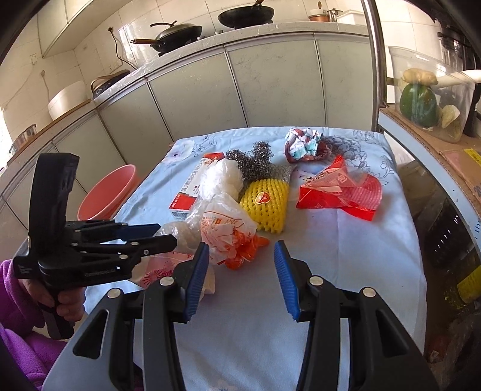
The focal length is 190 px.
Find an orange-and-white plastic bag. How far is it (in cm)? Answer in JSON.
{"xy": [228, 228], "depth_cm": 15.7}
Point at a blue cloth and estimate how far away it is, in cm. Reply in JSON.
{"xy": [241, 341], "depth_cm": 12.7}
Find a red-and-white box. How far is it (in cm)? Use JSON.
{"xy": [186, 197], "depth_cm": 25.6}
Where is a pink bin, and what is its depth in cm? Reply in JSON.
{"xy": [107, 196], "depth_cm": 48.1}
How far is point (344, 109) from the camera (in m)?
0.74
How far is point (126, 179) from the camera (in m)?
0.49
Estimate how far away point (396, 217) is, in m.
0.16
